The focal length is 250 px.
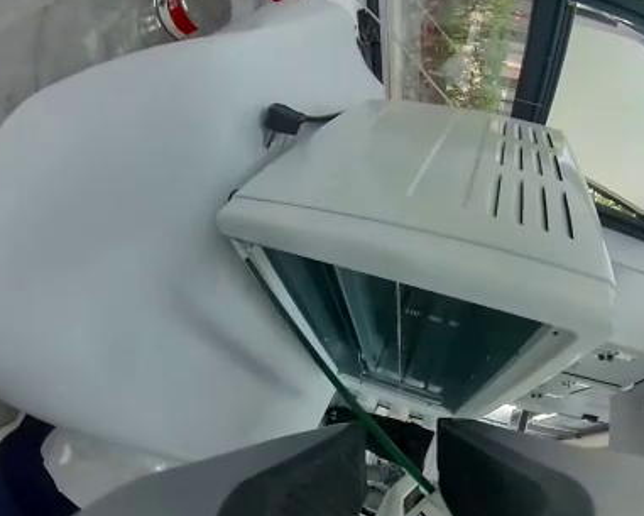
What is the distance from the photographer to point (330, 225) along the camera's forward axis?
15.1cm

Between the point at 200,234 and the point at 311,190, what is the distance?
0.10m

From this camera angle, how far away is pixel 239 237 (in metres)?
0.19

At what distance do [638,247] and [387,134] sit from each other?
1439 millimetres

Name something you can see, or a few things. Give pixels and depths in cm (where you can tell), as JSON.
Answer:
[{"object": "oven", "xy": [421, 192], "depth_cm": 15.2}, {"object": "glass door", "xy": [343, 393]}]

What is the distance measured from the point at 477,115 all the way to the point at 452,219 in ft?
0.65

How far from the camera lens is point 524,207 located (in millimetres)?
123

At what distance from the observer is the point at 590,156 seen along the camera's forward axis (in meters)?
0.77

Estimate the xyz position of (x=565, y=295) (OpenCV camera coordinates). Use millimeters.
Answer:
(111, 14, 82)

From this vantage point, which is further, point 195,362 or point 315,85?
point 315,85

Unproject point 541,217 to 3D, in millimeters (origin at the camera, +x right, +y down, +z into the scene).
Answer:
(125, -29, 114)

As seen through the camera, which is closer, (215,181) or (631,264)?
(215,181)

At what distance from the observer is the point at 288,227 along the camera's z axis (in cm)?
16.4

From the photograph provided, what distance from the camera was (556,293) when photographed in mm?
85

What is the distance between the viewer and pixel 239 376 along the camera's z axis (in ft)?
0.90

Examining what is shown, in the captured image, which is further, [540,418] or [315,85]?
[540,418]

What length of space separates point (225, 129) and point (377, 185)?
0.448 ft

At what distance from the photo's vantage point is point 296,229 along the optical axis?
0.527 feet
